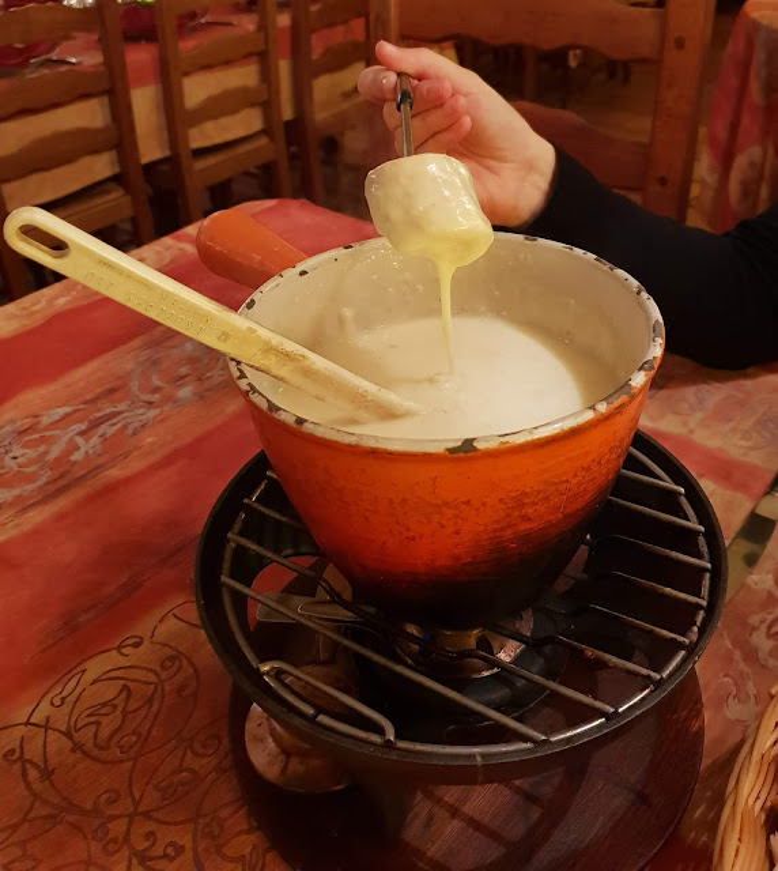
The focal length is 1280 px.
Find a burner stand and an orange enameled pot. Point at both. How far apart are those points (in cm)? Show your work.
Burner stand: pixel (495, 815), depth ≈ 60.6 cm
Orange enameled pot: pixel (448, 486), depth ≈ 53.4 cm
Offset in the image plane ≈ 16.1 cm
Depth offset = 60.6 - 53.4 = 7.2 cm
Straight-line distance = sqrt(offset in the image plane^2 + depth offset^2) = sqrt(16.1^2 + 7.2^2) = 17.6 cm
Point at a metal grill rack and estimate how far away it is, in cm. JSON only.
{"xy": [584, 617], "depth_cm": 66.5}
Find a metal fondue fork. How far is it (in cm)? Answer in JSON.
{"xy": [406, 110], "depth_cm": 74.0}
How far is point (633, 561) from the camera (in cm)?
67.6
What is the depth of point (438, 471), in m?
0.528
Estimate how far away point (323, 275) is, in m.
0.674
